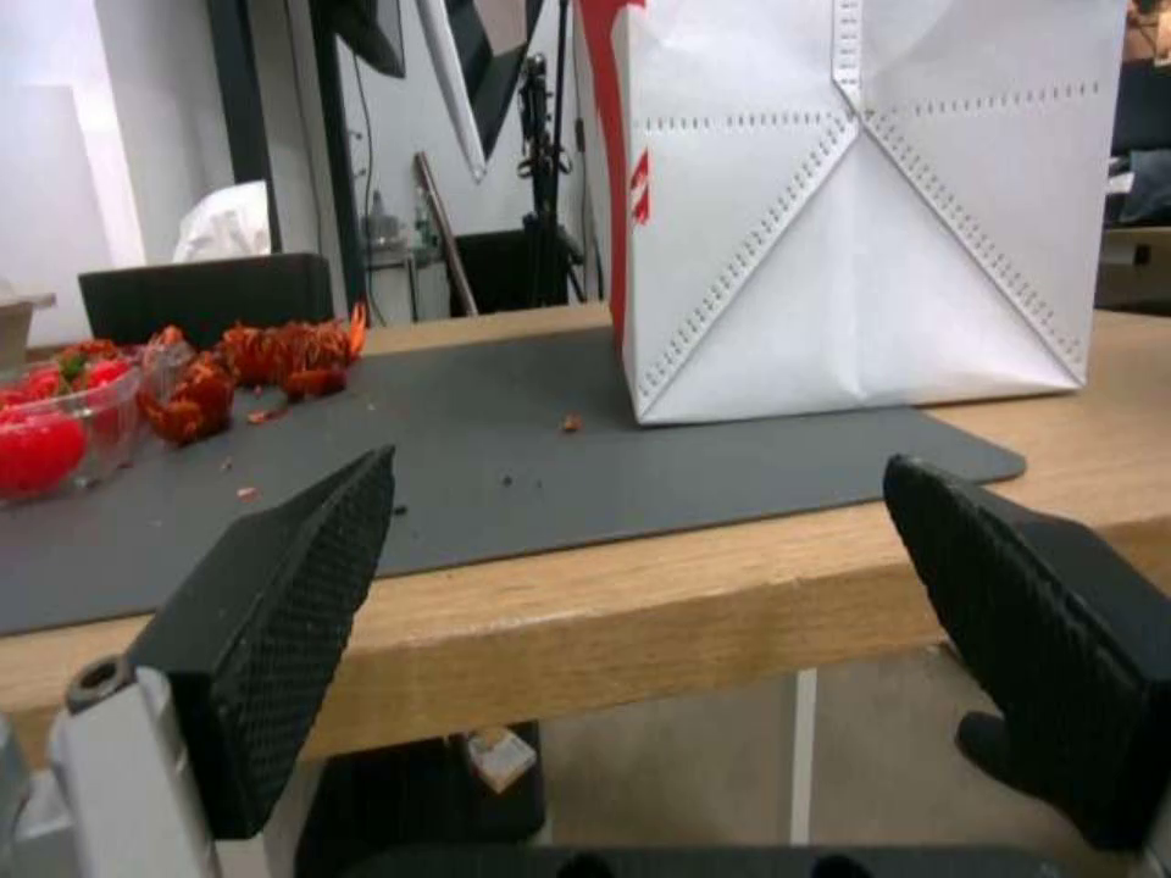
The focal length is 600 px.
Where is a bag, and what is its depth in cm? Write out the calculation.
Position in the image: (855, 207)
Edge pixels: (626, 212), (1103, 212)
Apparent span = 1103 − 626 = 477 px
Actual span ≈ 19.8 cm
Depth = focal length × actual span / apparent span = 600 × 19.8 / 477 = 24.9 cm
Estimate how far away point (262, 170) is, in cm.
85.0
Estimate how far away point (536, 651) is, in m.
0.150
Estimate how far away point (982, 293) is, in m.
0.254
